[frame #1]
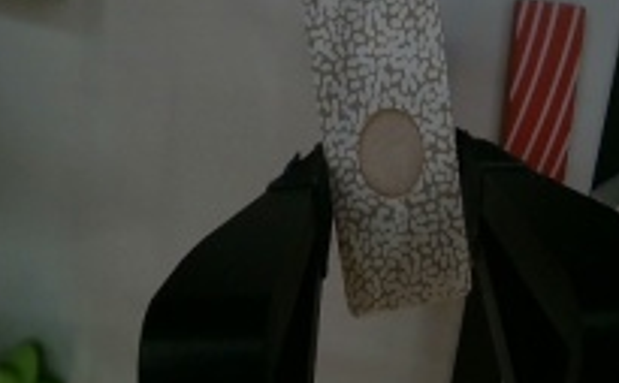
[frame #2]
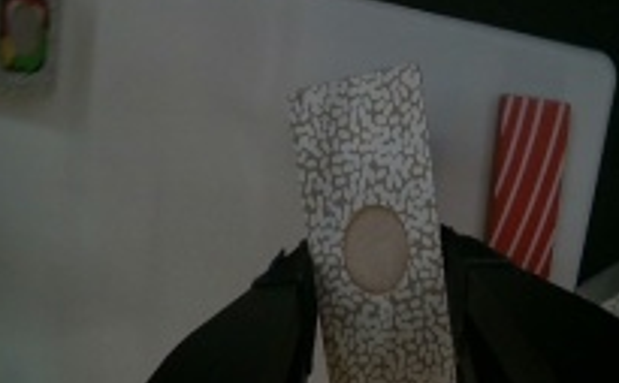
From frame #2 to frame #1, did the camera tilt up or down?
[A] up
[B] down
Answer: [B]
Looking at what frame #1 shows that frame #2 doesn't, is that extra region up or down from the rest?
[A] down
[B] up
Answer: [A]
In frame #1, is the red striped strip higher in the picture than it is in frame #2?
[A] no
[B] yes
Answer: [B]
